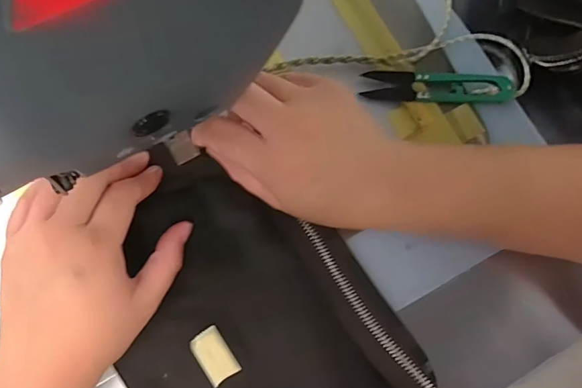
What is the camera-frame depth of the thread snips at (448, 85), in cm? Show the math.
Edges: (359, 91), (516, 94)
True size across the line of sight ≈ 11.1 cm
Size in pixels = √((516 - 359)² + (94 - 91)²) = 157 px
Focal length ≈ 430 px
Depth = focal length · true size / size in pixels = 430 · 11.1 / 157 = 30.4 cm
